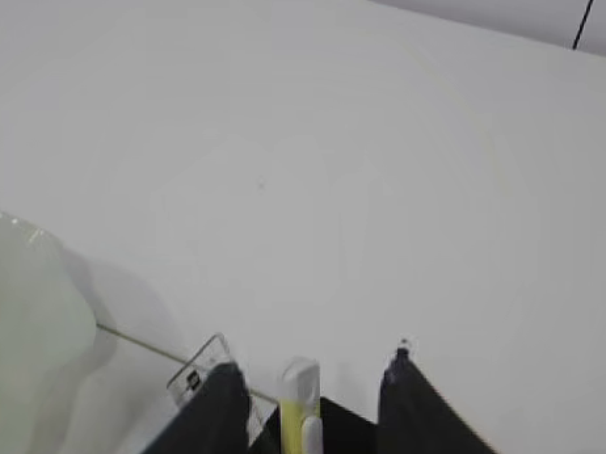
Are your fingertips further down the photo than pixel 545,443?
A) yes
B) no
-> B
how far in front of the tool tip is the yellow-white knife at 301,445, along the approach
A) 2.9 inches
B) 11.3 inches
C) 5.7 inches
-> A
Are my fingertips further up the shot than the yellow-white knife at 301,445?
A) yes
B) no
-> A
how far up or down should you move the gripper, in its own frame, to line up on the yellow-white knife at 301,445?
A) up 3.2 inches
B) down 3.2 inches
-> B
